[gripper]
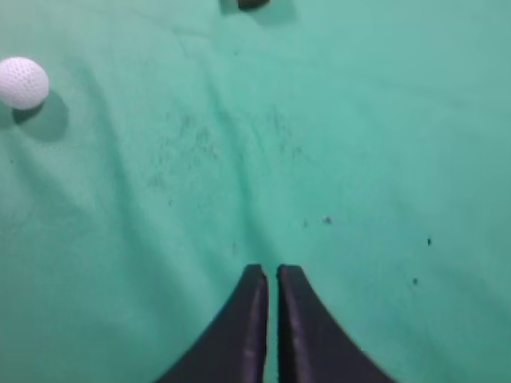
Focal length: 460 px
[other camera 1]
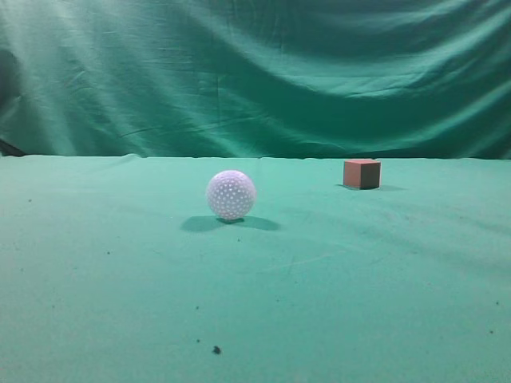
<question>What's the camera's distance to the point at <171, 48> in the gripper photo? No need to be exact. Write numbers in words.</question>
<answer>four hundred eight millimetres</answer>
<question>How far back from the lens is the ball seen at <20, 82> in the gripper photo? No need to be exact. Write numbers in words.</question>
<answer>three hundred sixty-three millimetres</answer>
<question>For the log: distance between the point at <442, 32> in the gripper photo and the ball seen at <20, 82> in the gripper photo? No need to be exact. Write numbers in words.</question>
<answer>three hundred fifty-six millimetres</answer>
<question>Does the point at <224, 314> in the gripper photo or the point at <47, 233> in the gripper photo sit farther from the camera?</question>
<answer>the point at <47, 233> in the gripper photo</answer>
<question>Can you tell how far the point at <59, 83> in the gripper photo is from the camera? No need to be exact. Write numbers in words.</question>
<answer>four hundred three millimetres</answer>
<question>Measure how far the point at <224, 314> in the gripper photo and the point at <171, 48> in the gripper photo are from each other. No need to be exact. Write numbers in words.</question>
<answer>three hundred fifty-eight millimetres</answer>
